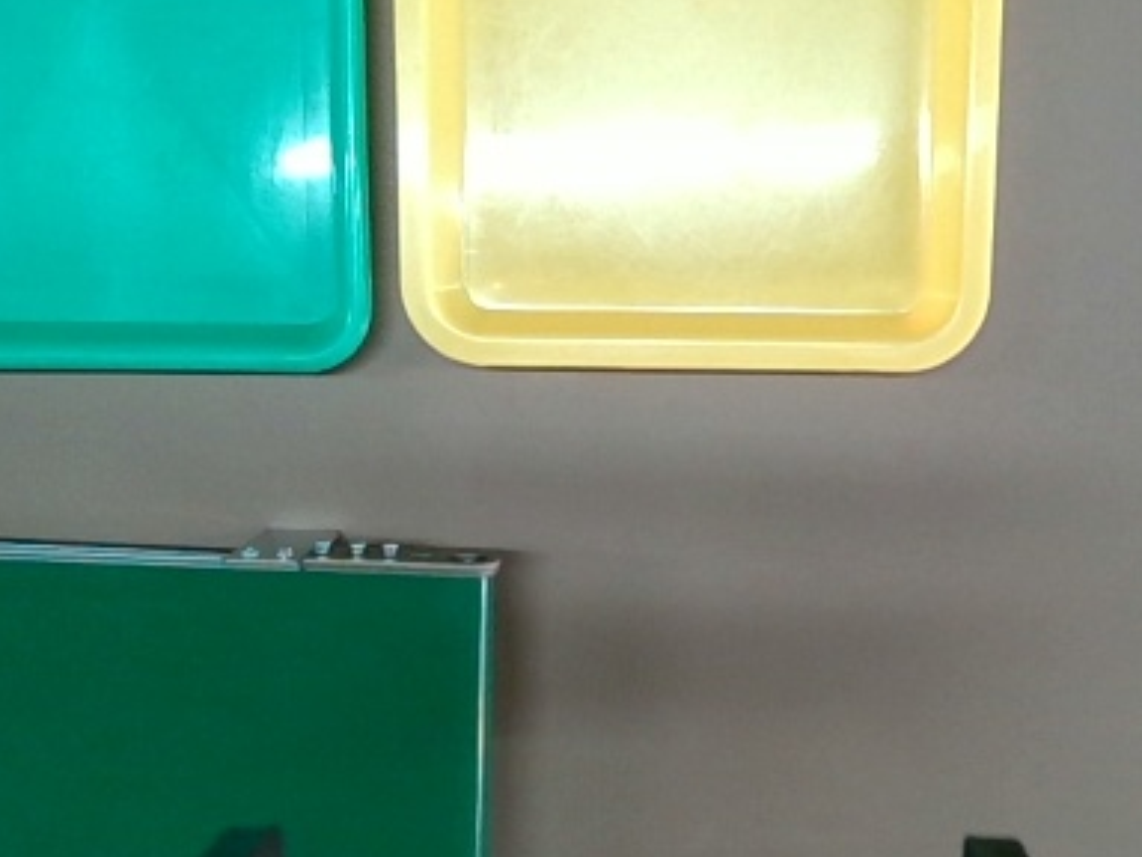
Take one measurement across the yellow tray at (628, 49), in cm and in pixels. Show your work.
Physical span: about 26.3 cm
Endpoints: (397, 49), (997, 49)
Span in pixels = 997 - 397 = 600 px
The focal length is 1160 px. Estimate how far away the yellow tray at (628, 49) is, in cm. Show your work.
Distance = focal length * physical span / span in pixels = 1160 * 26.3 / 600 = 50.8 cm
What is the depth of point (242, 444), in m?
0.544
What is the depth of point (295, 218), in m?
0.531
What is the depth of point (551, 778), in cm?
57.0
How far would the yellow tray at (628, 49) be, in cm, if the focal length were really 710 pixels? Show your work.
Distance = focal length * physical span / span in pixels = 710 * 26.3 / 600 = 31.1 cm
